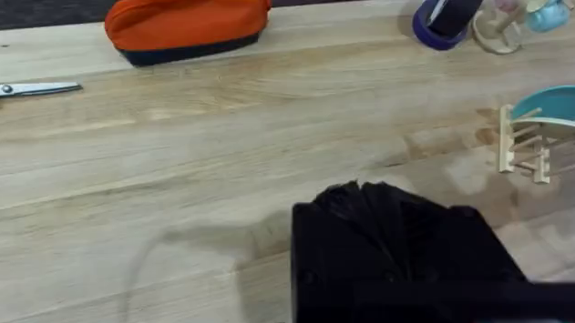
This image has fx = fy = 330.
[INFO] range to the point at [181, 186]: 18.5 in
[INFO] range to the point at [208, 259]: 17.7 in
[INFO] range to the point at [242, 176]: 19.3 in
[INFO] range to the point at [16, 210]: 16.8 in
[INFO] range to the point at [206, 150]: 19.4 in
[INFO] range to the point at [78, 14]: 52.0 in
